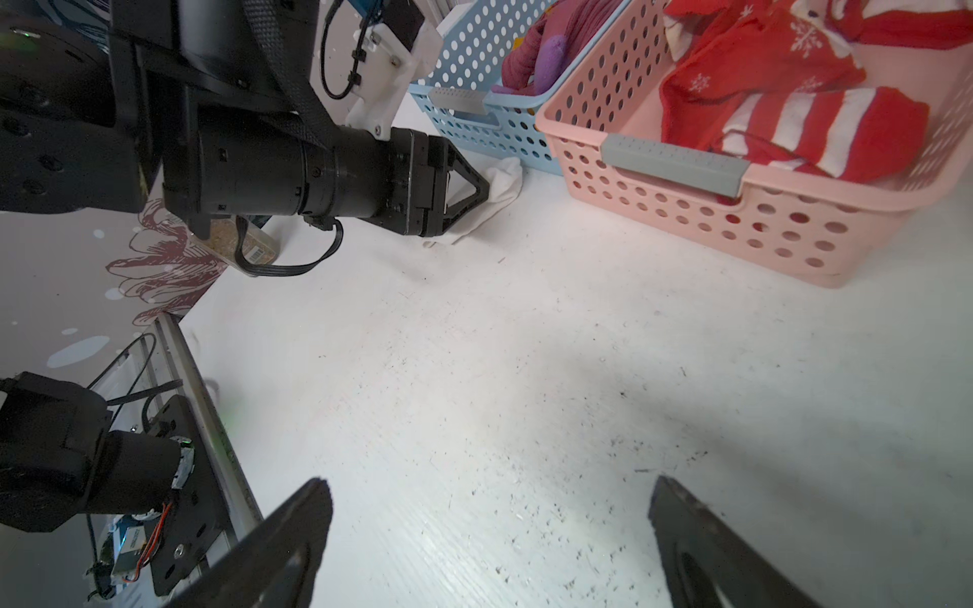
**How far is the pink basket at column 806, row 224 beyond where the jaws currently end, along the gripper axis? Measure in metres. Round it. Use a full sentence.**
In the pointing direction, the distance still to close between the jaws and the pink basket at column 806, row 224 is 0.11 metres.

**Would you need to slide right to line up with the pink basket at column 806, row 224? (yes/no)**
yes

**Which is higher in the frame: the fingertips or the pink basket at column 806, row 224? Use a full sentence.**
The pink basket at column 806, row 224 is higher in the frame.

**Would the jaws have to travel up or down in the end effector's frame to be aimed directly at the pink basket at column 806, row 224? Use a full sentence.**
To aim directly at the pink basket at column 806, row 224, the end effector must shift, in its own frame, up.

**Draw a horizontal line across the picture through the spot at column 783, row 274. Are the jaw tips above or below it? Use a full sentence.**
The jaw tips appear below the spot at column 783, row 274 in the picture.

